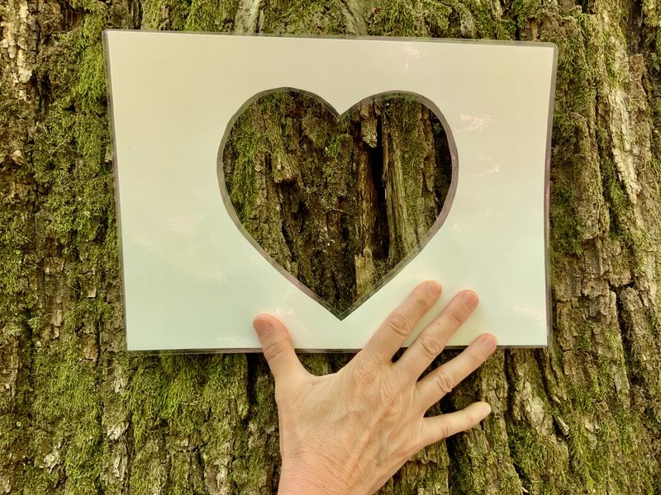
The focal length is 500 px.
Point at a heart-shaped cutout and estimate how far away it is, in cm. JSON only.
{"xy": [338, 188], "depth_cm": 35.7}
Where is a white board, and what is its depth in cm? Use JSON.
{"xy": [233, 271], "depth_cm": 34.2}
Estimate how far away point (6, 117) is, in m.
0.35
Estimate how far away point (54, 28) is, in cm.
36.1
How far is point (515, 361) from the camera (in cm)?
36.3
